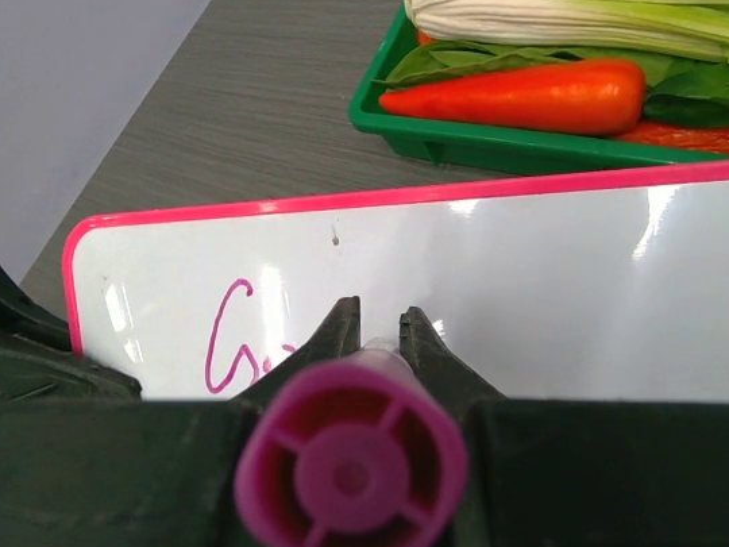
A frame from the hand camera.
Point [83, 341] is how far from the camera (centimeters)?
=> Point [83, 341] sits about 25.3 cm away.
Guess how far point [61, 215] is from the lens. Measure in centimeters.
=> That's 65.4 cm.
Depth-wise, point [184, 386] or point [452, 168]: which comes first?
=> Point [184, 386] sits closer.
need distance point [199, 120] to point [61, 215]
Measure in centimeters.
=> I get 23.1 cm.
Determine whether point [174, 377] is positioned at a distance of less than 60 cm from the camera. Yes or no?
=> yes
Next, the distance between point [636, 334] and point [184, 386]. Measure in centimeters.
=> They're about 18.3 cm apart.
